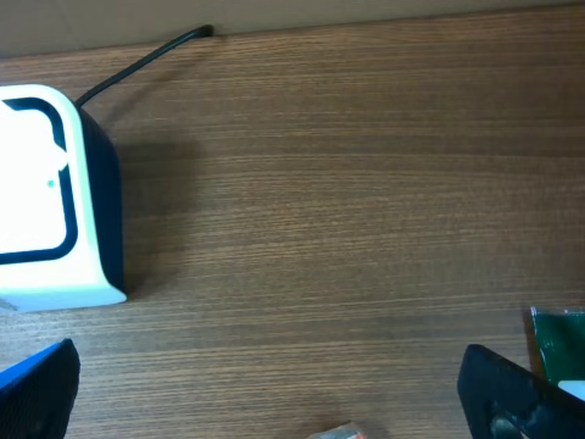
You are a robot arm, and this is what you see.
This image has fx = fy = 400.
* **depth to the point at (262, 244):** 274 mm
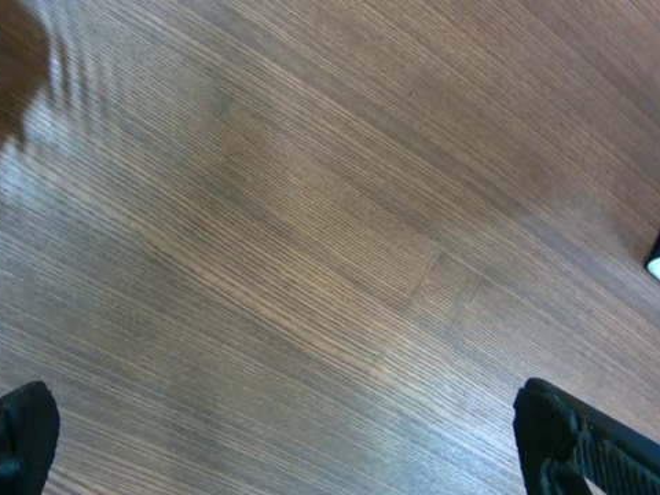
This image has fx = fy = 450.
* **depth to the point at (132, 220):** 236 mm
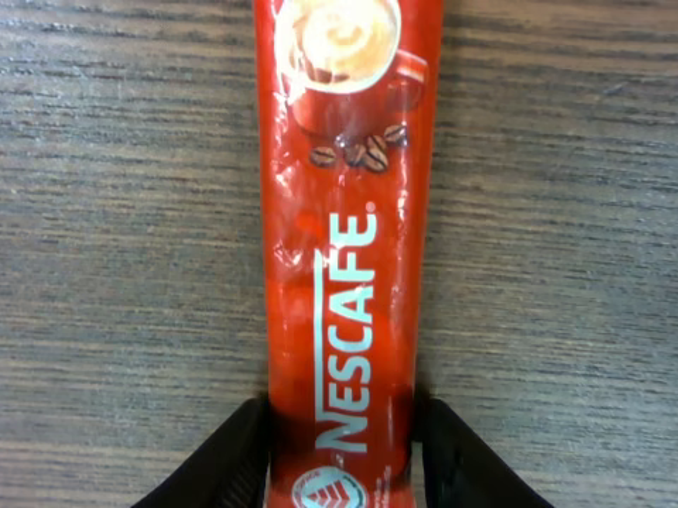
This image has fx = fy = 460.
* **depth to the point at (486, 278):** 89 mm
